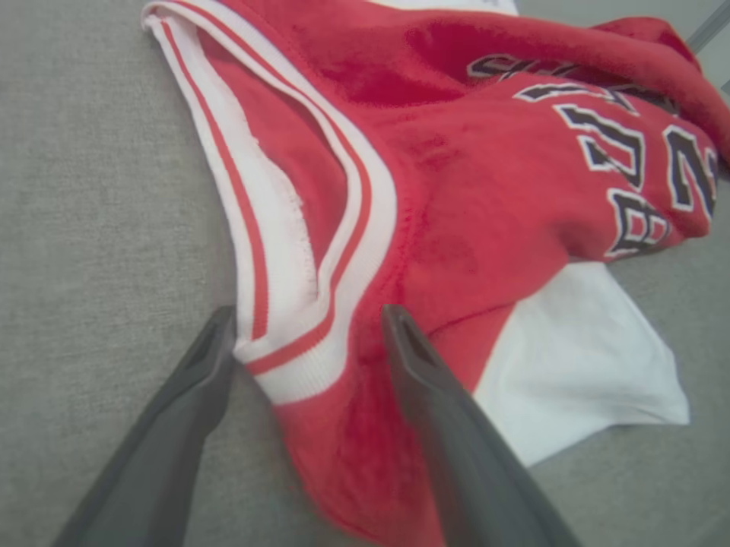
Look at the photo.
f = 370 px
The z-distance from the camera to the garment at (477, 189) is 11.5 centimetres.
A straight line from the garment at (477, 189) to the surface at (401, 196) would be 2.3 centimetres long.
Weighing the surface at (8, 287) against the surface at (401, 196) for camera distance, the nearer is the surface at (8, 287).
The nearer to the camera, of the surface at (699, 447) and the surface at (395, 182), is the surface at (395, 182).
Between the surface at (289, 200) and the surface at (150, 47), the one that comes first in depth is the surface at (289, 200).
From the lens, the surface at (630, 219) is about 13.3 centimetres away.
